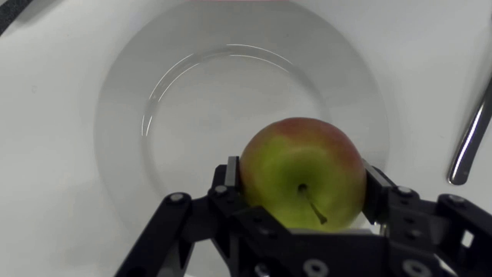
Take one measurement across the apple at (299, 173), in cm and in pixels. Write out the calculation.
Real span ≈ 6.6 cm
Opposite edges: (240, 167), (366, 180)
Span in pixels = sqrt((366 - 240)^2 + (180 - 167)^2) = 127 px
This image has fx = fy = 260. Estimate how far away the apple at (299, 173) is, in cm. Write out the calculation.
Distance = focal length * real span / span in pixels = 260 * 6.6 / 127 = 13.5 cm
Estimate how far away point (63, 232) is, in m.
0.30
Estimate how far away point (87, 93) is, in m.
0.27
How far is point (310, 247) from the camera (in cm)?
7.9
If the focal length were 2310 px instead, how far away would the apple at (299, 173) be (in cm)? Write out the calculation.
Distance = focal length * real span / span in pixels = 2310 * 6.6 / 127 = 120.0 cm
